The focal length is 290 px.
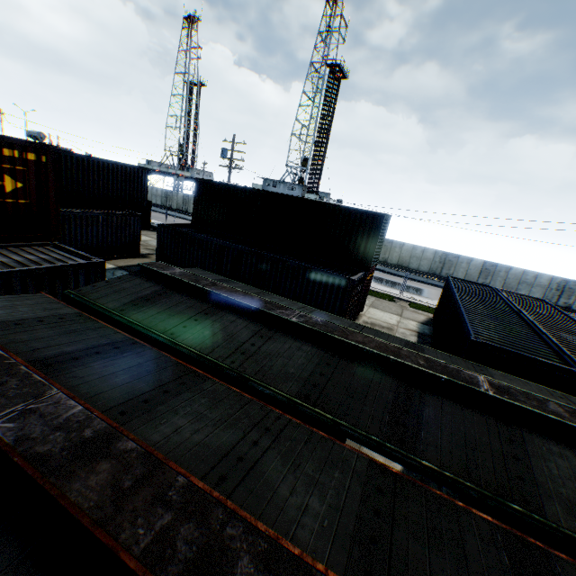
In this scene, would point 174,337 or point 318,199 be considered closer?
point 174,337

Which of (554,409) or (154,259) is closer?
(554,409)

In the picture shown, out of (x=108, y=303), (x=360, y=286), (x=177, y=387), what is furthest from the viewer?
(x=360, y=286)

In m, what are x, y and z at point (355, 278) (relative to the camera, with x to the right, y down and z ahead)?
(2.99, -0.42, 12.84)

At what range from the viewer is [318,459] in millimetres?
2684

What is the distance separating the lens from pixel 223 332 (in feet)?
15.1

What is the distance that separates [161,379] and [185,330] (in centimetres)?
128

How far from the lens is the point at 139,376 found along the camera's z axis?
128 inches

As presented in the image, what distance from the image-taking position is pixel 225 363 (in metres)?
3.96

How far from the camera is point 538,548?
91.5 inches

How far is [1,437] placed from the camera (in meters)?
2.00

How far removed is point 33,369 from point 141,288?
10.0 ft

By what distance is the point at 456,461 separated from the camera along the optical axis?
3.02 m

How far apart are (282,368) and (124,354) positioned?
2.04 metres

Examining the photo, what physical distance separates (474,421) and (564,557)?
4.40 feet

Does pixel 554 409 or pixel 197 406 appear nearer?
pixel 197 406

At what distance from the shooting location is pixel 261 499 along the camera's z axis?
2.13 meters

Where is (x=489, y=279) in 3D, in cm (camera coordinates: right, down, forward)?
(2212, -94, 3167)

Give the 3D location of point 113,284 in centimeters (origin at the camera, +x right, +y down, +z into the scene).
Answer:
(-338, -6, 559)

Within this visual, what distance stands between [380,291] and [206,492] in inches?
926

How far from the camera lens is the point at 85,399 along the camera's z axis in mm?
2691

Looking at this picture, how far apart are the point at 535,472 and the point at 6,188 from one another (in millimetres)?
12783

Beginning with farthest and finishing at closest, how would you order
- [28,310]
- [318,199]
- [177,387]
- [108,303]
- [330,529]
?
[318,199], [108,303], [28,310], [177,387], [330,529]
